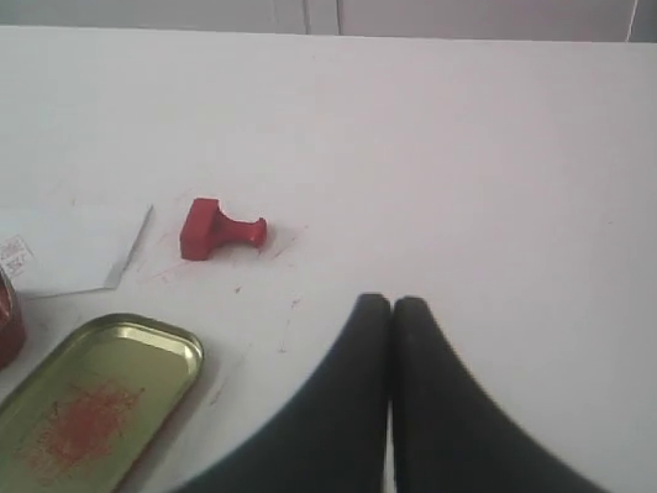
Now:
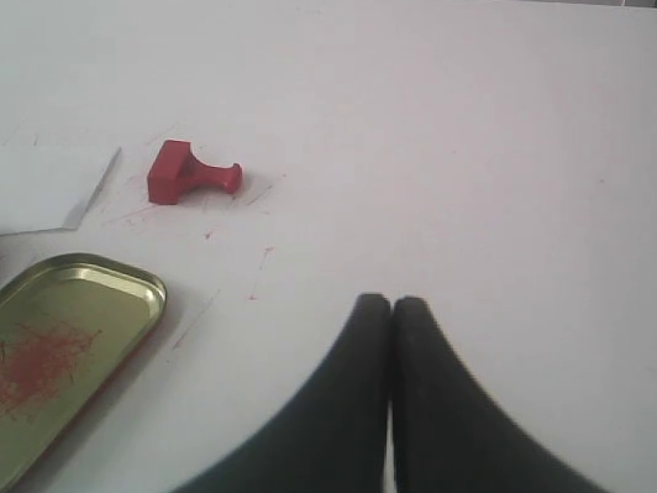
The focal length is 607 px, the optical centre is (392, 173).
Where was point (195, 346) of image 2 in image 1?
[232, 401]
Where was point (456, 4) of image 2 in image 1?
[463, 46]
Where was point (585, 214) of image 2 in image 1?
[595, 257]
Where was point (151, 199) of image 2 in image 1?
[183, 256]
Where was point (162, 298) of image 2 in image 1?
[199, 354]
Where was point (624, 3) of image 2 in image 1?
[628, 39]
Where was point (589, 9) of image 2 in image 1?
[593, 46]
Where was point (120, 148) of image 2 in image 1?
[152, 206]
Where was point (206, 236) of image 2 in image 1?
[237, 291]
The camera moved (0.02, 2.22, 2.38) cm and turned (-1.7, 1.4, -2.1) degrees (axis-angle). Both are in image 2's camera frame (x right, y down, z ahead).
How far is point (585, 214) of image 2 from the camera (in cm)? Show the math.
In image 1: (595, 257)
Lens distortion: small
Without the rotation = (595, 257) rotated by (1.7, -1.4, 2.1) degrees = (575, 245)
Shift in y = 245 - 214 = 31 px
Pixels from centre = 245 - 173 = 72 px
Depth = (focal length * move down - pixels from centre * move ahead) / shift = (607 * 2.22 - 72 * 2.38) / 31 = (1347.54 - 171.36) / 31 = 1176.18 / 31 = 37.9 cm
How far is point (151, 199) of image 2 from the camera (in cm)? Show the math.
In image 1: (183, 256)
Lens distortion: small
Without the rotation = (183, 256) rotated by (1.7, -1.4, 2.1) degrees = (164, 230)
Shift in y = 230 - 199 = 31 px
Pixels from centre = 230 - 173 = 57 px
Depth = (focal length * move down - pixels from centre * move ahead) / shift = (607 * 2.22 - 57 * 2.38) / 31 = (1347.54 - 135.66) / 31 = 1211.88 / 31 = 39.1 cm
